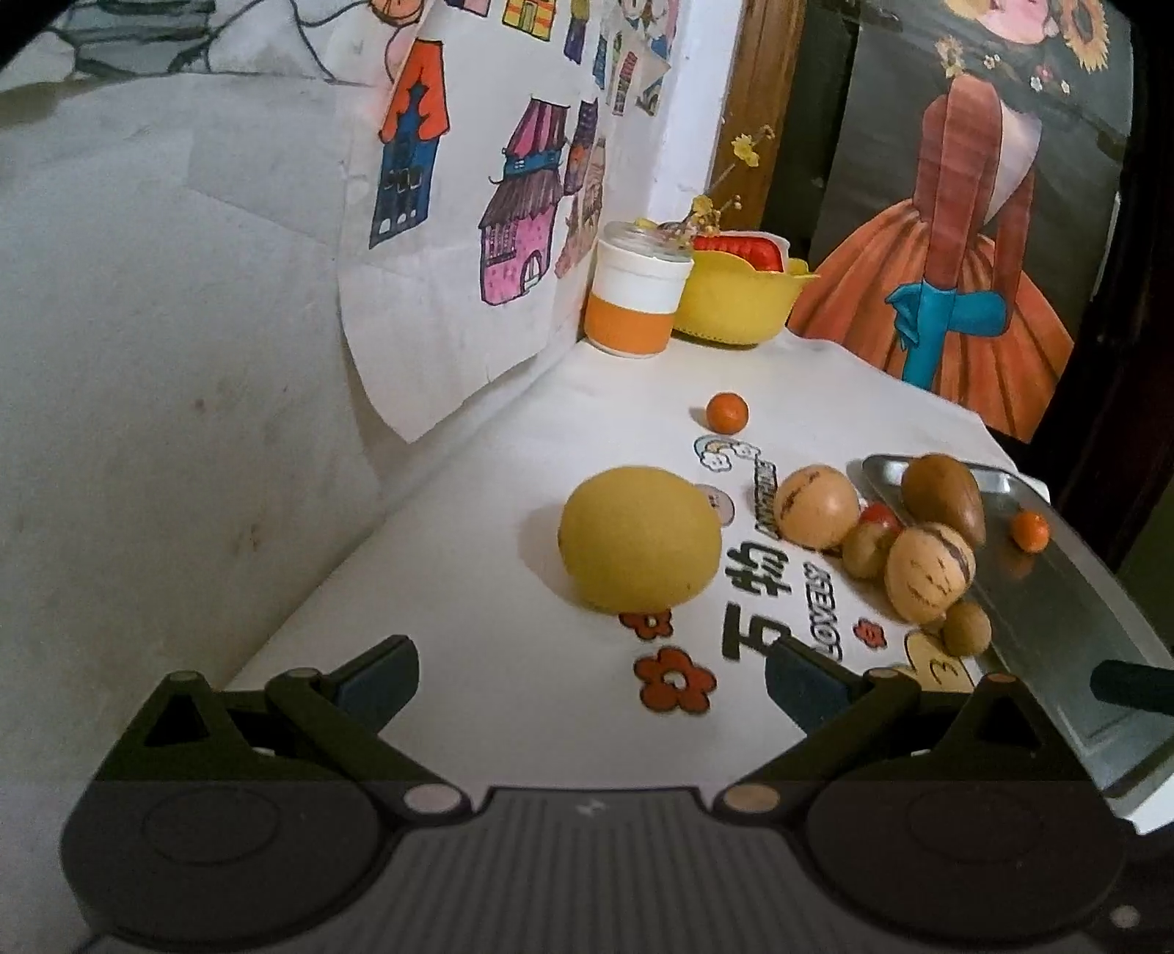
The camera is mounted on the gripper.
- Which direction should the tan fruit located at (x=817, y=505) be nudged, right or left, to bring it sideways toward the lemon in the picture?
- Left
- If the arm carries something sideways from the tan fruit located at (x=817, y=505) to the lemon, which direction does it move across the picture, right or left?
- Left
